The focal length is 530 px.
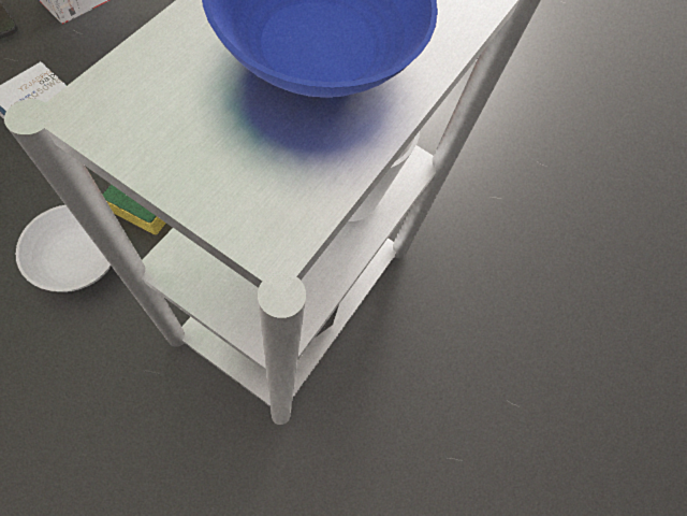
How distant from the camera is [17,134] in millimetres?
247

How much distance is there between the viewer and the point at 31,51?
29.63 inches

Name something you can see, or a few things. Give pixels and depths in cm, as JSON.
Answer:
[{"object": "bowl", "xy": [59, 253], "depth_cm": 63.3}]

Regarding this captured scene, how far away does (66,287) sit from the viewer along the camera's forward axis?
1.982ft

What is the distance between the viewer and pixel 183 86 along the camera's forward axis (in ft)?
0.88

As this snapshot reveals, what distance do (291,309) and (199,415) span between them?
40.8 cm

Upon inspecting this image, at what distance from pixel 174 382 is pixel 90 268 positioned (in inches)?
6.85

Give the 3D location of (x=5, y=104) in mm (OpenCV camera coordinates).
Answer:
(-436, -197, 679)

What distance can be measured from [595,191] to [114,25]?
0.75 m

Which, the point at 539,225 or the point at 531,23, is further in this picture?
the point at 531,23

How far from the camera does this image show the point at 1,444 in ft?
1.79

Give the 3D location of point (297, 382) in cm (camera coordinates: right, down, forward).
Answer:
(-5.1, 14.0, 59.3)

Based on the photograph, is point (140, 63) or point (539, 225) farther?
point (539, 225)

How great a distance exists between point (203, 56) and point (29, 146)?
0.10m

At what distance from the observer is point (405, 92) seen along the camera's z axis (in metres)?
0.28

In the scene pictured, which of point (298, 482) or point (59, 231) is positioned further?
point (59, 231)

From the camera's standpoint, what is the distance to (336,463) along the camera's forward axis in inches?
22.64

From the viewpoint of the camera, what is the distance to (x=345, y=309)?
63.4 cm
